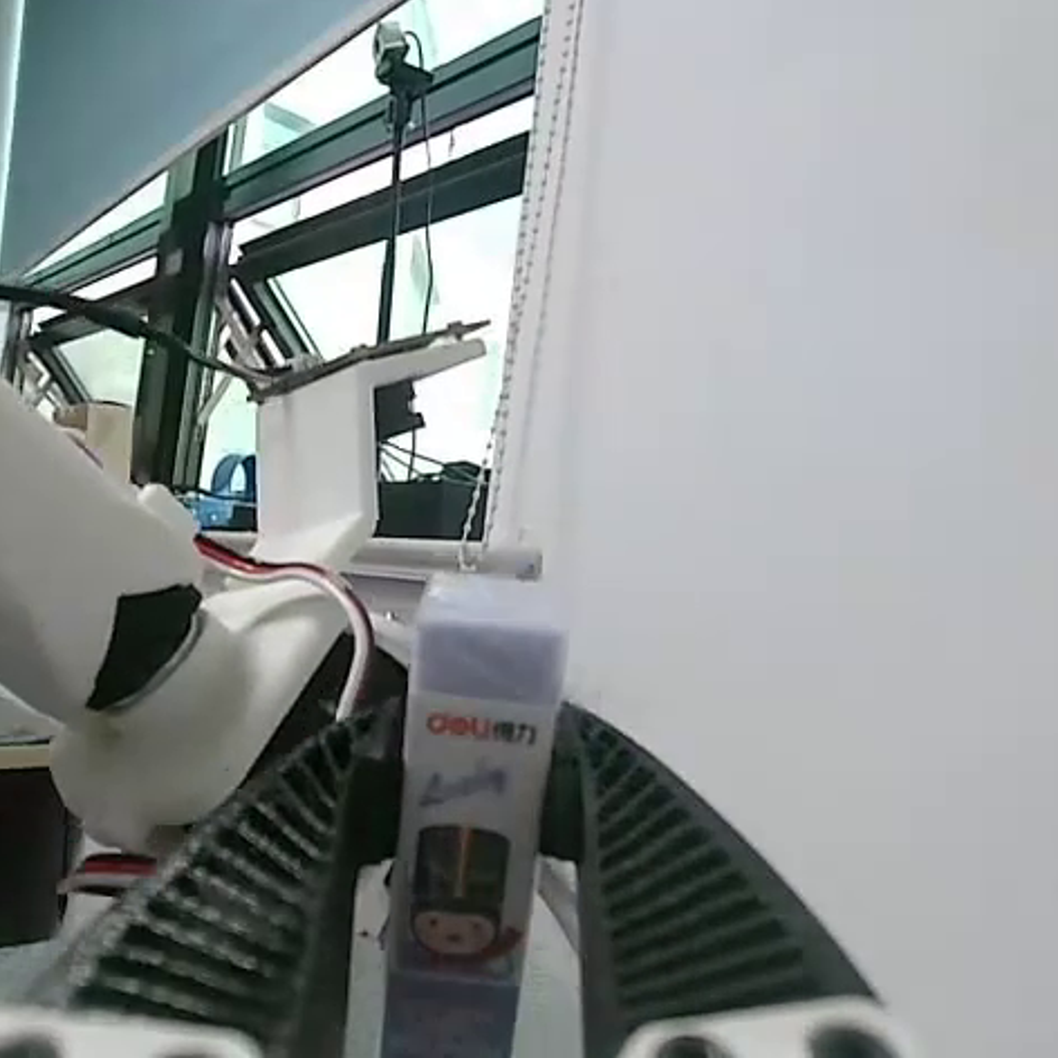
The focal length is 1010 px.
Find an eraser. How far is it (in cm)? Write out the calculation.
Location: (467, 882)
Edge pixels: (402, 813), (538, 827)
Size in pixels = sqrt((538 - 402)^2 + (827 - 813)^2) = 137 px
Real size ≈ 1.6 cm
Distance = focal length * real size / size in pixels = 1010 * 1.6 / 137 = 11.8 cm
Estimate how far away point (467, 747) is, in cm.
11.8
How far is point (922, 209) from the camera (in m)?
0.540
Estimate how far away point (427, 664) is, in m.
0.119
